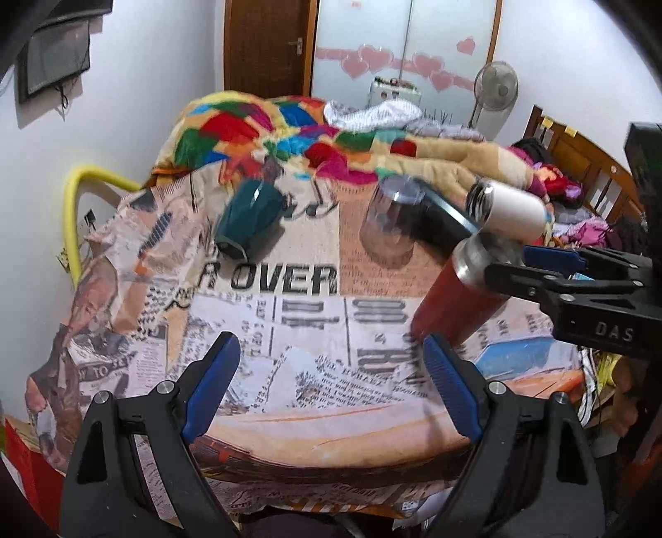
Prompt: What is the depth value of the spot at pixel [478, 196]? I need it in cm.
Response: Depth: 33.6 cm.

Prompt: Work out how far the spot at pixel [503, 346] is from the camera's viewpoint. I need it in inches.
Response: 9.4 in from the camera.

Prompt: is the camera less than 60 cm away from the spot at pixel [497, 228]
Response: Yep.

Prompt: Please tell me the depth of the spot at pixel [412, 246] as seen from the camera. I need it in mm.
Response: It's 328 mm away.

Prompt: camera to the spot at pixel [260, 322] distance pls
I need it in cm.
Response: The depth is 24.6 cm.

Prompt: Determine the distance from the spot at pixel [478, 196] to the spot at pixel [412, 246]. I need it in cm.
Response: Around 14.3 cm.

